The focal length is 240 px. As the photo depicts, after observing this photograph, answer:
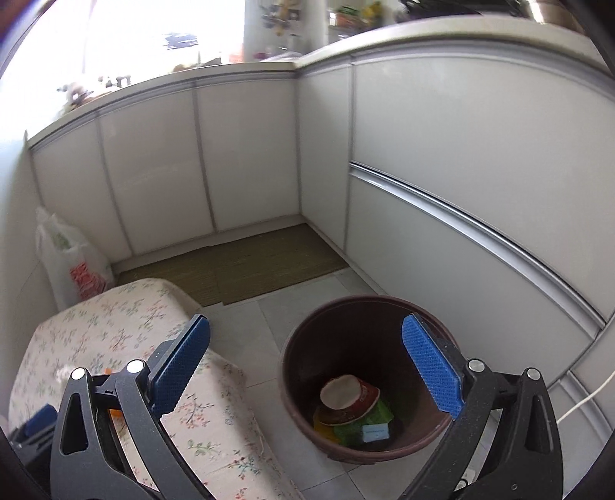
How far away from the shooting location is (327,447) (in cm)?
18.5

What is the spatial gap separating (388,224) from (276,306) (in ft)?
1.39

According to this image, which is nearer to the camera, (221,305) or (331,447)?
(331,447)

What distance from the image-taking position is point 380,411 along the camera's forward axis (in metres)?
0.41

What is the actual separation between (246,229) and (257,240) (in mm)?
74

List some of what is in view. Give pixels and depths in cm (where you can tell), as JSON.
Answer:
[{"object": "brown bin", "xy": [304, 408]}, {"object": "red cup", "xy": [352, 398], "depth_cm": 39.4}]

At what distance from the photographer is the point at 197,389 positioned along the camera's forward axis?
263 millimetres

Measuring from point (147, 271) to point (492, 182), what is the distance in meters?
1.19

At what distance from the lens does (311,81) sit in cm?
68.2

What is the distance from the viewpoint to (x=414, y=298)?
0.54m

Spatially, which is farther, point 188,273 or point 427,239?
point 188,273

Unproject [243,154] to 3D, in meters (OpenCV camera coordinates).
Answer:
(-0.255, -0.383, 0.860)

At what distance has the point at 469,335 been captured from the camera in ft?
1.26

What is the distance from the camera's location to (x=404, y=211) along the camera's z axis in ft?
1.64

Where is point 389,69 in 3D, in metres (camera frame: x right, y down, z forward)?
(0.183, -0.404, 0.387)

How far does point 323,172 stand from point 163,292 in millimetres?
642

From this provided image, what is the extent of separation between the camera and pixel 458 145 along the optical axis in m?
0.32
